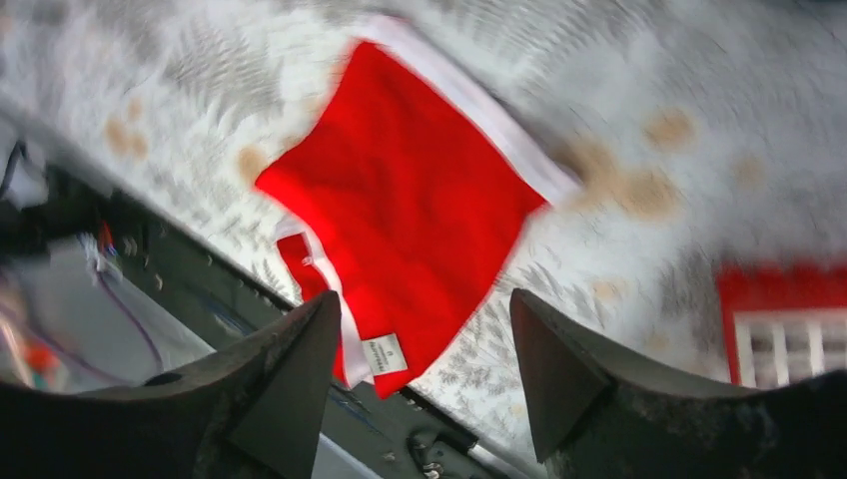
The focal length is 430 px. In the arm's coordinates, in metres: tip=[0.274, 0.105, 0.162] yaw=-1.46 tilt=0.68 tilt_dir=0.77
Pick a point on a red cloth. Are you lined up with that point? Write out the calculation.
Red cloth: pixel (410, 197)
Where the gripper would land if lowered straight down: (535, 195)
Error right in the image ≈ -0.087 m
Error up in the image ≈ -0.008 m
Image right, in the arm's axes = (cos(yaw), sin(yaw)) = (cos(-1.46), sin(-1.46)) = (0.111, -0.994)
Image up, in the arm's axes = (-sin(yaw), cos(yaw)) = (0.994, 0.111)
Move = error right * image right + error up * image up = -0.087 * (0.111, -0.994) + (-0.008) * (0.994, 0.111) = (-0.018, 0.086) m
New position = tip + move = (0.274, 0.105) + (-0.018, 0.086) = (0.256, 0.191) m
Length of the move = sqrt((-0.018)^2 + 0.086^2) = 0.088 m
Lined up (within 0.02 m)? 0.088 >= 0.02, so no
